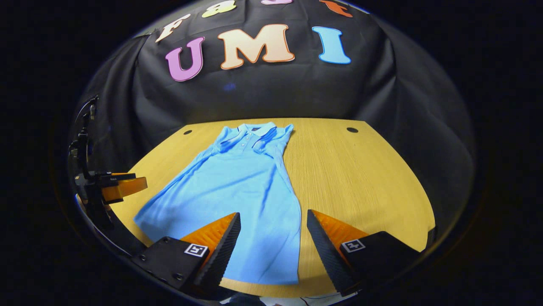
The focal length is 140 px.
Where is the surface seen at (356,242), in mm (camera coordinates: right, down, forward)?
(60, 68, 63)

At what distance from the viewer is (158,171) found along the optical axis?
0.377m

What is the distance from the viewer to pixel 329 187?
285 mm

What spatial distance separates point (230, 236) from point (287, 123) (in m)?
0.594

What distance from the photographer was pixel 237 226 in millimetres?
124

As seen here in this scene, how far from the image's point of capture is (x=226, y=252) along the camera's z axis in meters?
0.079

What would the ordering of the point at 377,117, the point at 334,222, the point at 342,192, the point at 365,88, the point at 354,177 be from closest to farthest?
the point at 334,222, the point at 342,192, the point at 354,177, the point at 365,88, the point at 377,117

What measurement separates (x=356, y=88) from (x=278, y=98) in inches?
16.77

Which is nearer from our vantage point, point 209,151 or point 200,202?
point 200,202

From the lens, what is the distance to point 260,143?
43.9cm

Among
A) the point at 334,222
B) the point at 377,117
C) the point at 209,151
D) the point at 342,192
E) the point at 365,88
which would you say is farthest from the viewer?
the point at 377,117

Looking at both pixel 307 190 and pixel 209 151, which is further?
pixel 209 151

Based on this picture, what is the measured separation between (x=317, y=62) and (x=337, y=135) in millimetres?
410

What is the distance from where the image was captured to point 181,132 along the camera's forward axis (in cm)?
66.6

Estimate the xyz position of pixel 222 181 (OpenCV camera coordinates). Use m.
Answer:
(-0.127, 0.074, 0.328)

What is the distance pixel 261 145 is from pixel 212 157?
0.169 m

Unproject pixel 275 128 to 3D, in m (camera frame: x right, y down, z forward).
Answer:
(0.013, -0.118, 0.505)

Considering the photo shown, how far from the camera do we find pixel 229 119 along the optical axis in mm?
716

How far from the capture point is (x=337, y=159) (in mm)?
368

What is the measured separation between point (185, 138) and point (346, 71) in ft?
2.975

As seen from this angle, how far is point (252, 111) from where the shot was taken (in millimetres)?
672

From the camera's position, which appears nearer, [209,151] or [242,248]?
[242,248]

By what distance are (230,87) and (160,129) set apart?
0.563 m
